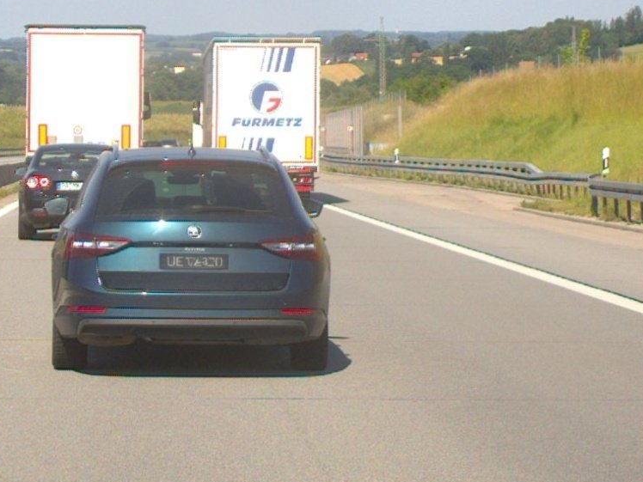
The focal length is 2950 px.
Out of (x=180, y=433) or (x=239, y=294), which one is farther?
(x=239, y=294)

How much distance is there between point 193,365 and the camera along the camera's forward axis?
19.9 m

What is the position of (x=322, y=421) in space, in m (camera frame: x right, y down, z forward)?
(0.01, 0.97, 15.99)

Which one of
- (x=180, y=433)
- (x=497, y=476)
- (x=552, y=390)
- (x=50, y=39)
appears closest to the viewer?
(x=497, y=476)

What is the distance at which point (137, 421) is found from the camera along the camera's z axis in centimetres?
1583

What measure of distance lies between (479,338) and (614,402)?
5.49 metres

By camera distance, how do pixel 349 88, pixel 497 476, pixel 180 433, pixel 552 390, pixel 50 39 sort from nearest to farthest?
pixel 497 476 → pixel 180 433 → pixel 552 390 → pixel 50 39 → pixel 349 88

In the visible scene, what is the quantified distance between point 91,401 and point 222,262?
1105mm

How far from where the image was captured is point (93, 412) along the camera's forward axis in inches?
648

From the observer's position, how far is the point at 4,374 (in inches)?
748

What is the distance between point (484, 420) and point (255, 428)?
133cm

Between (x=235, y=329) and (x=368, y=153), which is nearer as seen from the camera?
(x=235, y=329)

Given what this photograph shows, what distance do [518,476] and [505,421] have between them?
2525 mm

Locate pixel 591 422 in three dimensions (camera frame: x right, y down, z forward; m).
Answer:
(1.47, 0.98, 16.11)

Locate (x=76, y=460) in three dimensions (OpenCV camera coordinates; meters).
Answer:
(-1.17, 1.04, 14.05)

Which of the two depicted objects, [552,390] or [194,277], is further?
[552,390]

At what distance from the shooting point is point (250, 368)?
64.0 ft

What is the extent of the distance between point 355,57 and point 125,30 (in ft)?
28.3

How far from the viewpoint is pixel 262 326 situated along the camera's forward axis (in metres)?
16.9

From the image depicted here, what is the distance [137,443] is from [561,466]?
7.19ft

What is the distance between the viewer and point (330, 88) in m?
69.2

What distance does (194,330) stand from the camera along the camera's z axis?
16.9 m

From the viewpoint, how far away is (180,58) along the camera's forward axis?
62.4 meters
